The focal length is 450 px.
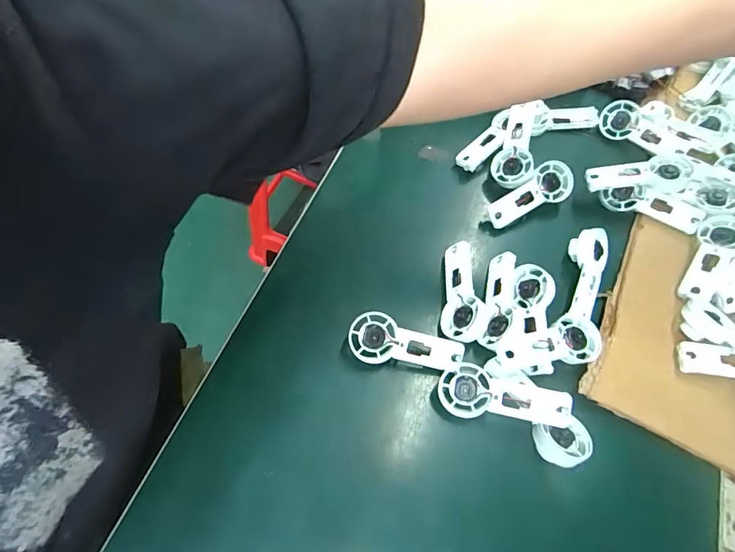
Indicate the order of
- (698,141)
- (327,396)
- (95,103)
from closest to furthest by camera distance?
(95,103) < (327,396) < (698,141)

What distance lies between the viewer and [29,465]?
11.18 inches

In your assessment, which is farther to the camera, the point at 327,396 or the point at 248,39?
the point at 327,396

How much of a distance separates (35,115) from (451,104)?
0.215 meters

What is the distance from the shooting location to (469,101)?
0.278 m

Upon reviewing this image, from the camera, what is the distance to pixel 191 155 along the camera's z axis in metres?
0.201

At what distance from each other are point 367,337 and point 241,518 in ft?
0.520

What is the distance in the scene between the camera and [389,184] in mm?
474

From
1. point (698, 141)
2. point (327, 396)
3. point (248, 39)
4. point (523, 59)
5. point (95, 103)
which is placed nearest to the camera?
point (95, 103)

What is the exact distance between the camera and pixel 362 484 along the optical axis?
32.8 cm

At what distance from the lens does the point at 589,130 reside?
19.95 inches

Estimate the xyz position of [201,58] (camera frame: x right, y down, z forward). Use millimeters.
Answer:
(-67, -87, 179)

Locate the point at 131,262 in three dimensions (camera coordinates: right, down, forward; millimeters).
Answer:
(-124, -7, 235)

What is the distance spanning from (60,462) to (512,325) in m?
0.342

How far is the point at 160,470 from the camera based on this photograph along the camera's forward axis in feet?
1.079

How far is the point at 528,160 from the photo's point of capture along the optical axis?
17.46 inches

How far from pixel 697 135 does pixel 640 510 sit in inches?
14.90

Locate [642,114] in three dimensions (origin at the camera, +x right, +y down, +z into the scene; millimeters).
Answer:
(303, -178, 490)

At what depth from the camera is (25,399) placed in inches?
10.02

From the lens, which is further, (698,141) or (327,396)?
(698,141)

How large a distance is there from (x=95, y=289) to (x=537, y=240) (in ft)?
1.244

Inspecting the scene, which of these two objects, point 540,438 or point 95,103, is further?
point 540,438

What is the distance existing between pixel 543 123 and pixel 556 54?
274 millimetres
